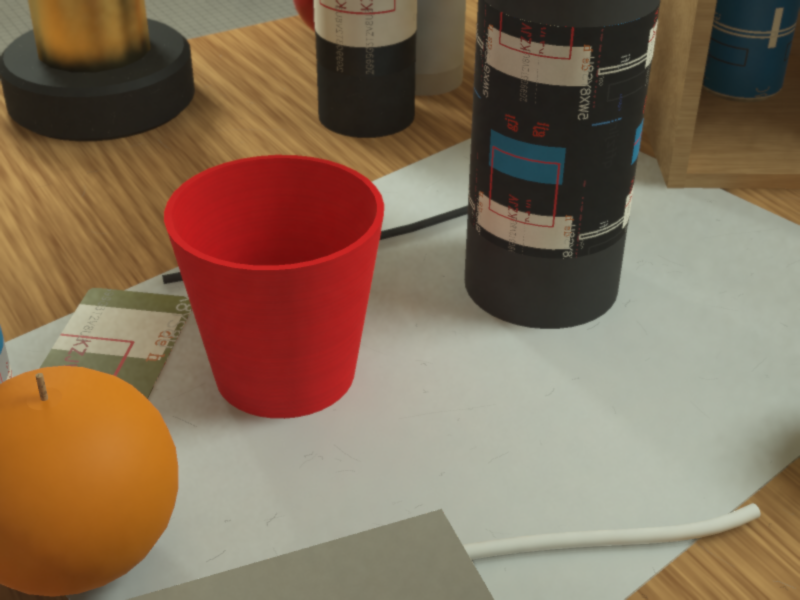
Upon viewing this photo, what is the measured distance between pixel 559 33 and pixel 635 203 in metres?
0.198

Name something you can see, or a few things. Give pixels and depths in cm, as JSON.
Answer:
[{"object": "cup", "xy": [278, 312], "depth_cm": 45.5}]

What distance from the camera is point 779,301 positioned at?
57.2cm

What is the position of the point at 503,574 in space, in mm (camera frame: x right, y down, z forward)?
(38, 101, 432)

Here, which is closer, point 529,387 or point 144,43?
point 529,387

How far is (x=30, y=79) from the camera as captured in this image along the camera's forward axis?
27.08 inches

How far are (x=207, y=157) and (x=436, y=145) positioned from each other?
13.5cm

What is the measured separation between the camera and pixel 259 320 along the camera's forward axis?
0.458 m

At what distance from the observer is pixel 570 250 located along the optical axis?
0.527 metres

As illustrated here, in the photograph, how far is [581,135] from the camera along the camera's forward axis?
0.493 metres

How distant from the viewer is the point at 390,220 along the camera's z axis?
629 millimetres

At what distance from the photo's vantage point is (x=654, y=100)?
27.22 inches

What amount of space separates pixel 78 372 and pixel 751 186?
0.405 m

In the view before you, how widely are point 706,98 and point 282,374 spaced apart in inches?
14.88

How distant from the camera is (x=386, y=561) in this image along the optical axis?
0.380m

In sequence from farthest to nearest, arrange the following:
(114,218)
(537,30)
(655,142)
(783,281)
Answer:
(655,142), (114,218), (783,281), (537,30)

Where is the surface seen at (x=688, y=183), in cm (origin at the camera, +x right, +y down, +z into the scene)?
(16.1, -6.5, 65.7)

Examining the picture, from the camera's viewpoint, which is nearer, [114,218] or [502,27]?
[502,27]
